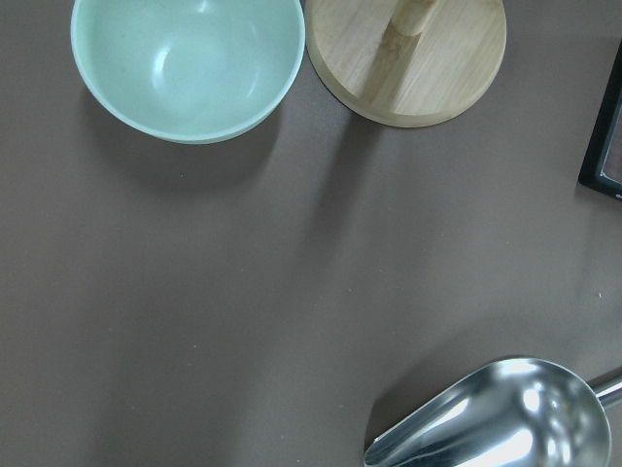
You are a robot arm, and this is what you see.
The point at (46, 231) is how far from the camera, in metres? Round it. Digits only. 0.30
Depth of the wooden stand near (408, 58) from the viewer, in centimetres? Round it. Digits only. 32
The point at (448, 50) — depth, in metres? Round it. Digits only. 0.33
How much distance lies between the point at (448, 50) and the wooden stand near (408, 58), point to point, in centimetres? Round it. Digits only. 3
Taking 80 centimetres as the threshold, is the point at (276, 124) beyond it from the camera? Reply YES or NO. NO.
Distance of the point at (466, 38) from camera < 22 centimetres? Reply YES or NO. NO.
